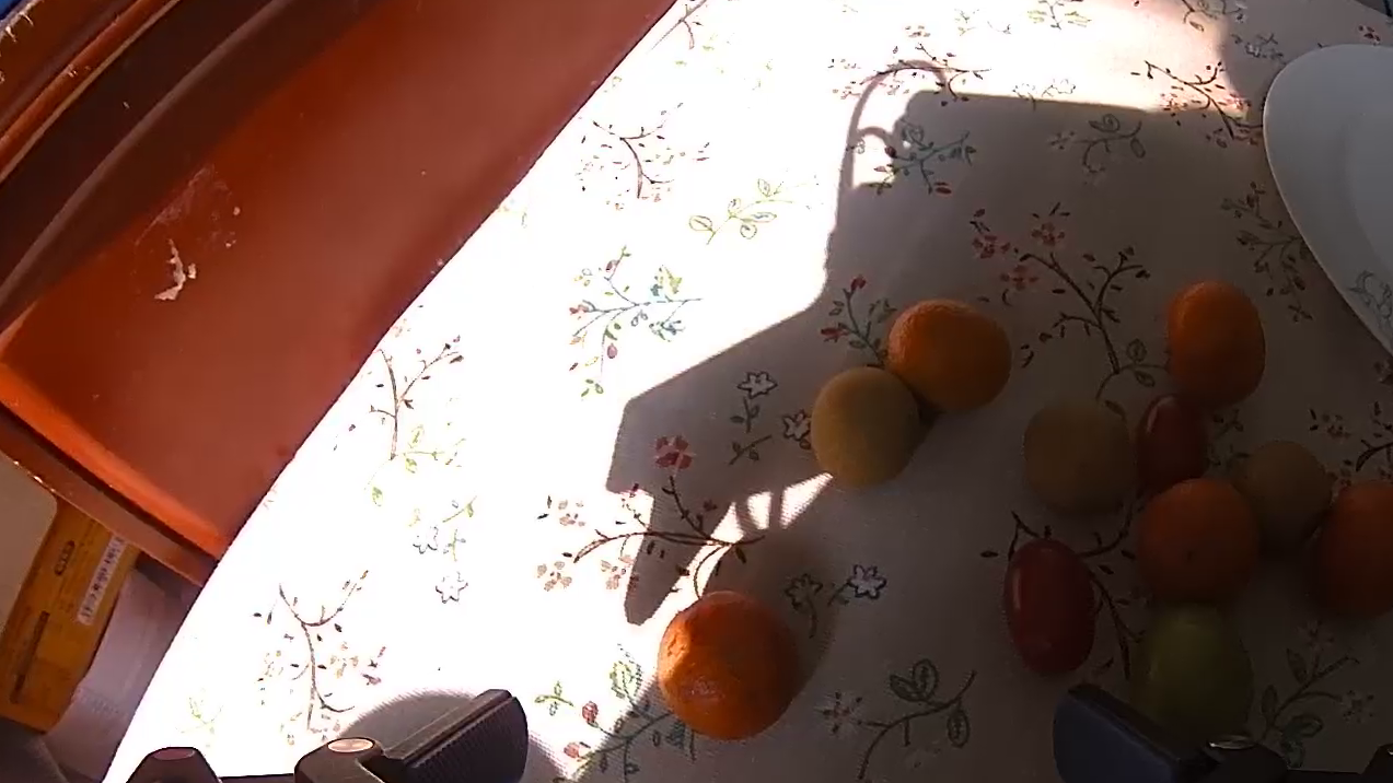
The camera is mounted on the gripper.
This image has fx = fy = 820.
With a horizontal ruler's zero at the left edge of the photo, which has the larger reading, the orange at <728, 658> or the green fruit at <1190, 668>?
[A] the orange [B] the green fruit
B
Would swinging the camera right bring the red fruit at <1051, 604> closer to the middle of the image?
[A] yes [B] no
A
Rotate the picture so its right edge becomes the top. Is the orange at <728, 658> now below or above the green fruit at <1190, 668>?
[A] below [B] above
A
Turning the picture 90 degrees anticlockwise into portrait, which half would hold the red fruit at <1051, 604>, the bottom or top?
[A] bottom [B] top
B
